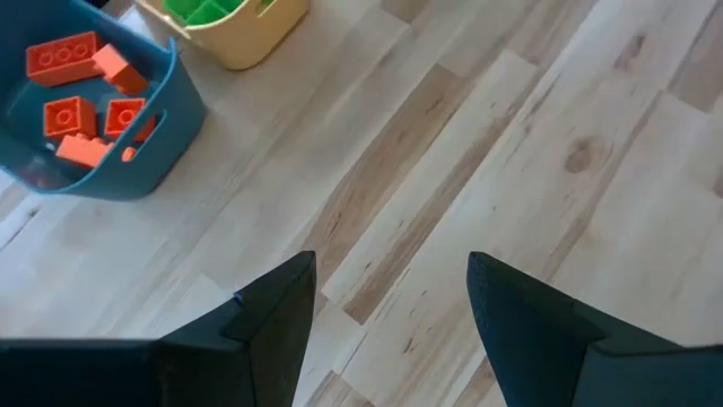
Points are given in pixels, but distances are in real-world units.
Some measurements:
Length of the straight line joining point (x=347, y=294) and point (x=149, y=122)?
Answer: 22.1 centimetres
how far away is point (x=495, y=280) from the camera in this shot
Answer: 8.8 centimetres
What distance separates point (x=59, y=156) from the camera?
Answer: 31.2 centimetres
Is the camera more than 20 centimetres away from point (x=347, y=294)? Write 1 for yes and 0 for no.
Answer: 1
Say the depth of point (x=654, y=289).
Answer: 28.2 centimetres
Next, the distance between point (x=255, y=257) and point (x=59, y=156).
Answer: 19.2 centimetres
